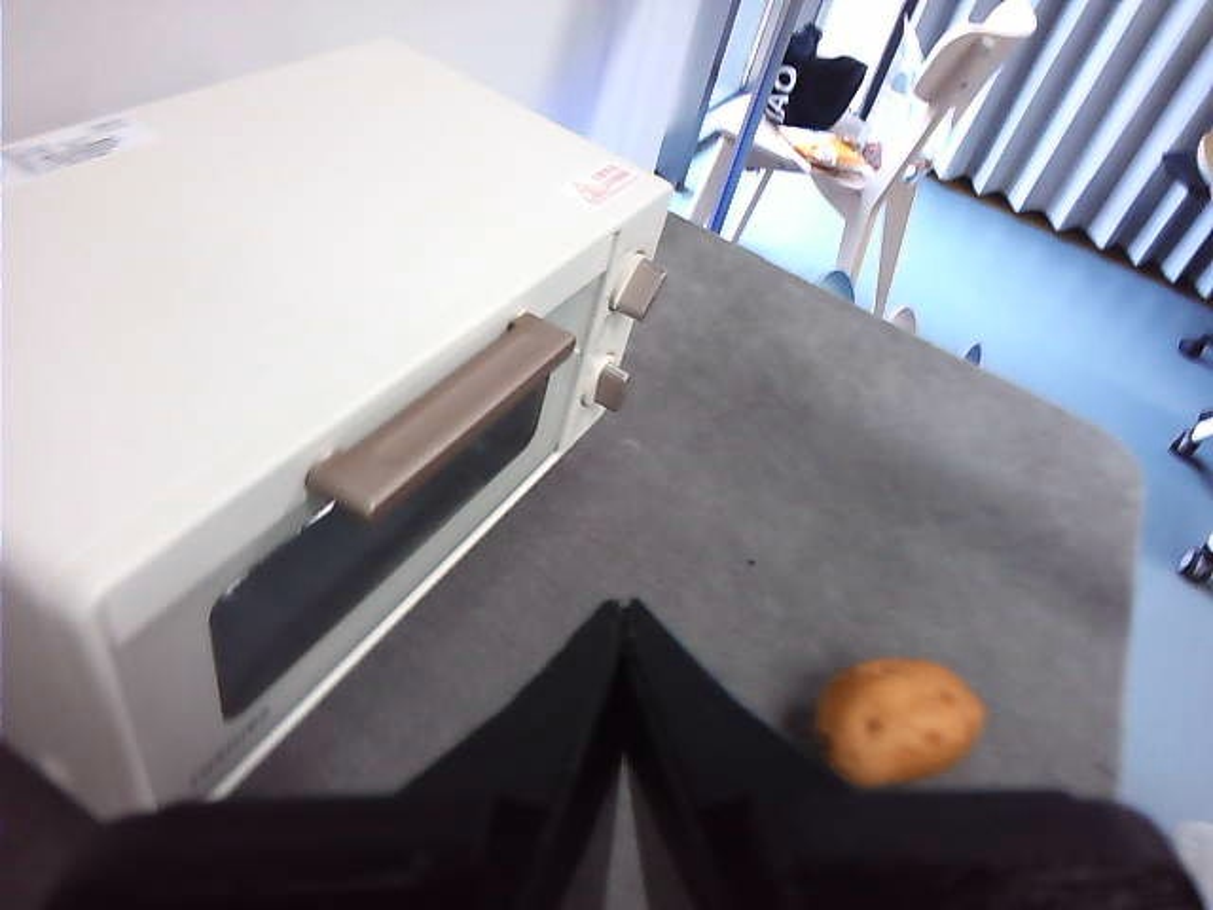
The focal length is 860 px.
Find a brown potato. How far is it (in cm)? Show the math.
Location: (899, 719)
Edges: (817, 731), (984, 706)
Apparent size = √((984 − 817)² + (731 − 706)²) = 169 px
Physical size ≈ 9.3 cm
Distance = focal length × physical size ÷ apparent size = 860 × 9.3 ÷ 169 = 47.3 cm
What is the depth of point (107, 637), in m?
0.245
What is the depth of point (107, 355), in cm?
28.8
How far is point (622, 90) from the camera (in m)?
1.315
